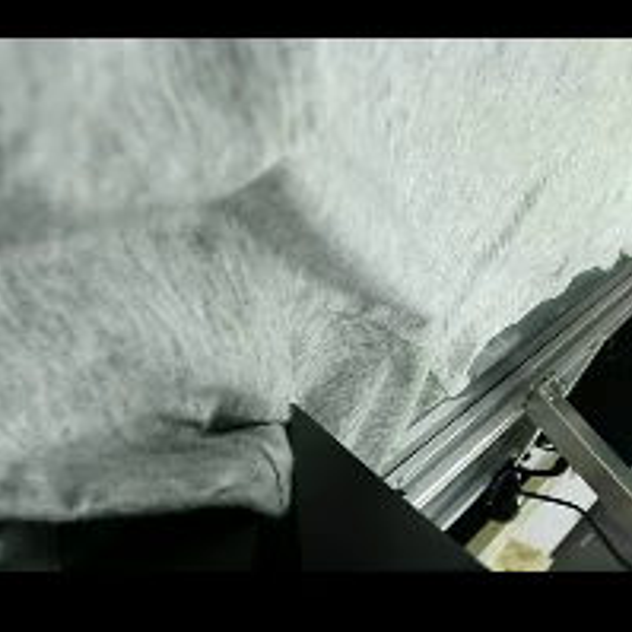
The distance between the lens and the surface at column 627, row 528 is 0.433 m.
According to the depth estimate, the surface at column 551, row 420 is 0.469 m from the camera.
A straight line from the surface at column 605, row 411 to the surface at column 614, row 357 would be 0.044 m long.
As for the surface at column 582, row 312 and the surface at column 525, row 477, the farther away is the surface at column 525, row 477.
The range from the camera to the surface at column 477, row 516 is 0.687 m.
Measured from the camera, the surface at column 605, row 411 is 0.616 m away.
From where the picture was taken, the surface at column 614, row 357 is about 0.608 m away.
